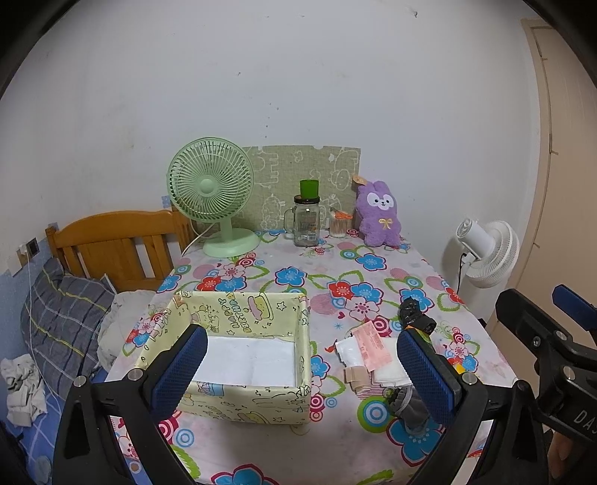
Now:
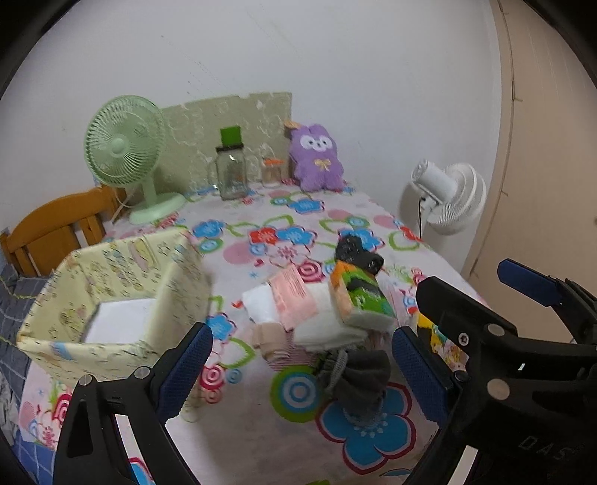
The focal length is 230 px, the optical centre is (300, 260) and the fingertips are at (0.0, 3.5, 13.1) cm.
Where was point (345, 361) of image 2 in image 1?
[411, 394]
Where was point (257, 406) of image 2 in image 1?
[348, 423]
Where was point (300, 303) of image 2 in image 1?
[379, 353]
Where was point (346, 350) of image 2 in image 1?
[412, 387]
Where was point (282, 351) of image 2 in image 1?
[366, 386]
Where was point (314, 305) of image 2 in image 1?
[389, 355]
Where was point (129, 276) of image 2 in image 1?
[240, 321]
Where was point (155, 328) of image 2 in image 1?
[311, 375]
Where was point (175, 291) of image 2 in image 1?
[308, 347]
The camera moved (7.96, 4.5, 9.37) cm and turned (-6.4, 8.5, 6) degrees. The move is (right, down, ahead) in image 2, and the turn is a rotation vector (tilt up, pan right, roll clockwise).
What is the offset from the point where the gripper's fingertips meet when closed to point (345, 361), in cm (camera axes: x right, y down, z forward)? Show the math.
Match in image 1: (411, 394)
Lens distortion: too large to triangulate
Estimated depth ≈ 16.4 cm
Right of the camera ≈ 3.5 cm
Down from the camera ≈ 7.8 cm
From the fingertips = (right, down, depth) - fingertips = (3.5, 7.8, 16.4) - (0.0, 3.5, 13.1) = (3.5, 4.3, 3.3) cm
Between the fingers? no
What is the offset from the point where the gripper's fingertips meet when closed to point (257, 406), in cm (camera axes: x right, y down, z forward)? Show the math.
Match in image 1: (348, 423)
Lens distortion: too large to triangulate
Estimated depth ≈ 16.4 cm
Right of the camera ≈ -3.7 cm
Down from the camera ≈ 12.4 cm
From the fingertips = (right, down, depth) - fingertips = (-3.7, 12.4, 16.4) - (0.0, 3.5, 13.1) = (-3.7, 8.9, 3.3) cm
Between the fingers? no
